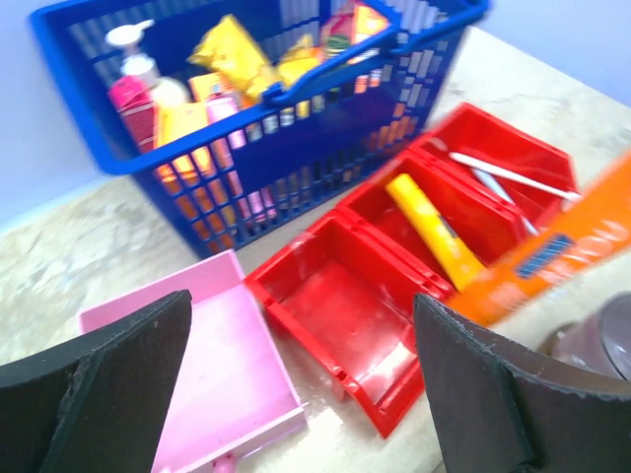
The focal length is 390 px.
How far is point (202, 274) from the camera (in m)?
0.382
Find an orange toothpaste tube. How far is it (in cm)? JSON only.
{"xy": [588, 234], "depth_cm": 17.9}
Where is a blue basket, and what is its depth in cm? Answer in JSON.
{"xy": [301, 162], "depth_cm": 39.6}
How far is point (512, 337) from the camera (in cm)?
39.7
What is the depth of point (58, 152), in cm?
49.7
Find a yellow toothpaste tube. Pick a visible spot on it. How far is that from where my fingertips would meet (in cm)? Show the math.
Where the fingertips would meet: at (300, 303), depth ~ 14.8 cm
Yellow toothpaste tube: at (460, 265), depth ~ 42.1 cm
Ahead = object depth - fingertip depth = 42.1 - 14.8 = 27.3 cm
Right of the fingertips ~ 16.1 cm
Down from the fingertips ~ 0.4 cm
Total distance = sqrt(ahead**2 + right**2 + down**2) = sqrt(27.3**2 + 16.1**2 + 0.4**2) = 31.7 cm
